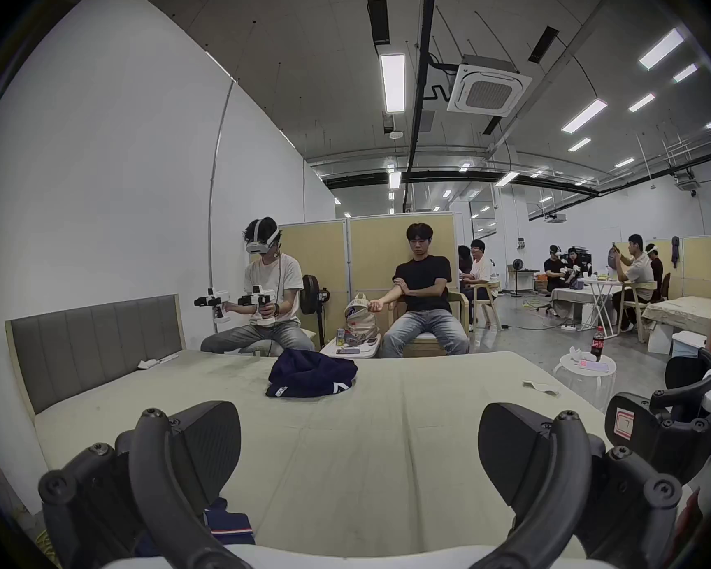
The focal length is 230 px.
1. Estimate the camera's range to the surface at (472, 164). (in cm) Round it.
Estimated at 645 cm.
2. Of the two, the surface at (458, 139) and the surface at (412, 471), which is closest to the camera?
The surface at (412, 471) is nearer the lens.
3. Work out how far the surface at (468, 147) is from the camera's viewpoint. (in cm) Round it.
It's 662 cm away.
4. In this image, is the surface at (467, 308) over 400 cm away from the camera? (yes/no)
No.
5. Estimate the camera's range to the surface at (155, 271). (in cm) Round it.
I'd say 115 cm.
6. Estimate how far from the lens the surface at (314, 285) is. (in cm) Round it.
It's roughly 195 cm from the lens.
